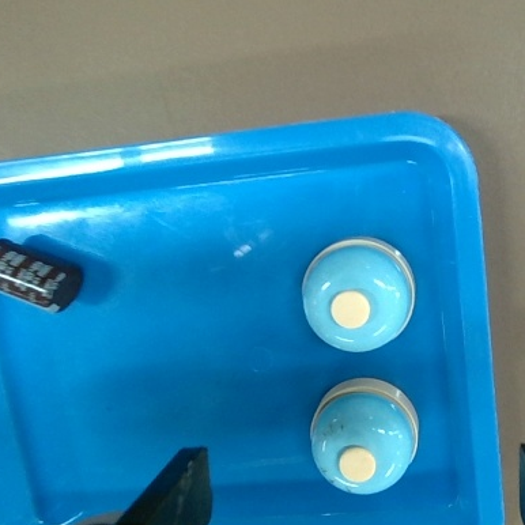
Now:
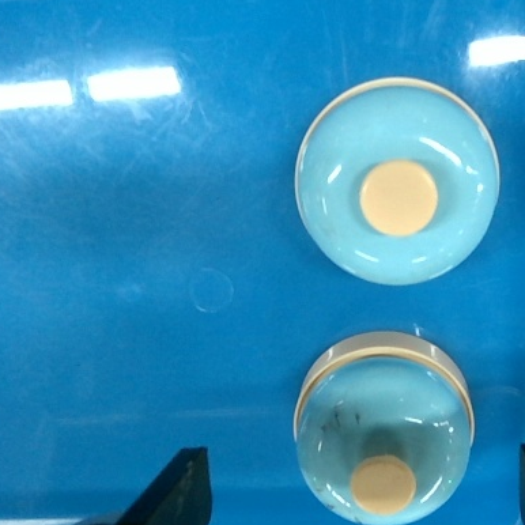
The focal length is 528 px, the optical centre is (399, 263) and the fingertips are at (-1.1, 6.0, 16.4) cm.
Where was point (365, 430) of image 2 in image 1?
[347, 434]
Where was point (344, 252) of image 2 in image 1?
[330, 337]
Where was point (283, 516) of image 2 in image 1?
[308, 497]
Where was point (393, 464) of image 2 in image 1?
[362, 453]
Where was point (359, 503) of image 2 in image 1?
[344, 476]
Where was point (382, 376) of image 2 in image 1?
[357, 403]
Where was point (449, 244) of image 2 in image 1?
[381, 329]
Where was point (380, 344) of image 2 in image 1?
[356, 385]
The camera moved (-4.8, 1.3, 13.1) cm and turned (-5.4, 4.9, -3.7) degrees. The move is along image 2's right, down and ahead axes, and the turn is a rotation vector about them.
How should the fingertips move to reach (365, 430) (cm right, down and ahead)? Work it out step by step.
Match in image 1: (347, 434)
Lens distortion: small
Without the rotation = (347, 434) rotated by (5.4, -4.9, 3.7) degrees = (294, 377)
Parallax in x = 294 - 365 = -71 px
Pixels from centre = 294 - 399 = -105 px
Depth = (focal length × move right - pixels from centre × move ahead) / parallax = (528 × (-4.8) - (-105) × 13.1) / (-71) = (-2534.4 - (-1375.5)) / (-71) = -1158.9 / (-71) = 16.3 cm
Right of the camera = (x - centre x) × depth / focal length = (365 - 399) × 16.3 / 528 = -1.0 cm
Down from the camera = (y - centre y) × depth / focal length = (430 - 263) × 16.3 / 528 = 5.2 cm
Offset = (right, down, depth) - fingertips = (-1.0, 5.2, 16.3) - (-1.1, 6.0, 16.4) = (0.1, -0.8, -0.1) cm
Would the fingertips close on that exact spot? yes
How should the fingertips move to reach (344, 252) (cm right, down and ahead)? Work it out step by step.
Match in image 1: (330, 337)
Lens distortion: small
Without the rotation = (330, 337) rotated by (5.4, -4.9, 3.7) degrees = (281, 281)
Parallax in x = 281 - 344 = -63 px
Pixels from centre = 281 - 399 = -118 px
Depth = (focal length × move right - pixels from centre × move ahead) / parallax = (528 × (-4.8) - (-118) × 13.1) / (-63) = (-2534.4 - (-1545.8)) / (-63) = -988.6 / (-63) = 15.7 cm
Right of the camera = (x - centre x) × depth / focal length = (344 - 399) × 15.7 / 528 = -1.6 cm
Down from the camera = (y - centre y) × depth / focal length = (252 - 263) × 15.7 / 528 = -0.3 cm
Offset = (right, down, depth) - fingertips = (-1.6, -0.3, 15.7) - (-1.1, 6.0, 16.4) = (-0.5, -6.3, -0.7) cm
Would the fingertips close on that exact spot? no
